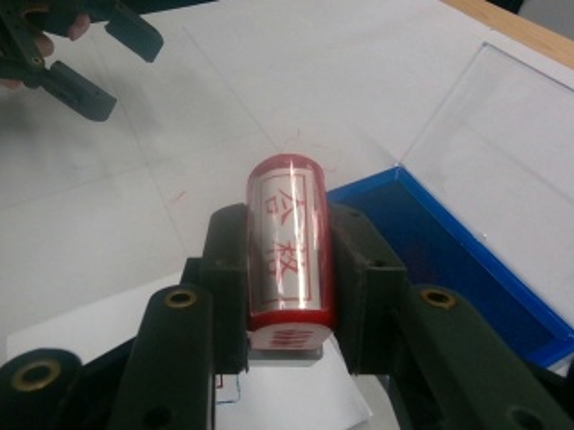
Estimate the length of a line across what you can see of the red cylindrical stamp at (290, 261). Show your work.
Real size ≈ 4.5 cm
Edges: (289, 154), (292, 348)
Apparent size = √((292 − 289)² + (348 − 154)²) = 194 px
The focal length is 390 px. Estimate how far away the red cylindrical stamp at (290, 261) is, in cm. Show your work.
Depth = focal length × real size / apparent size = 390 × 4.5 / 194 = 9.0 cm
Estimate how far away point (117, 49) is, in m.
0.39
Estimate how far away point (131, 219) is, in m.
0.25
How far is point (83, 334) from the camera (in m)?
0.20
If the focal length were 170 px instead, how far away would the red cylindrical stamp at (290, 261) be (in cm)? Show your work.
Depth = focal length × real size / apparent size = 170 × 4.5 / 194 = 3.9 cm
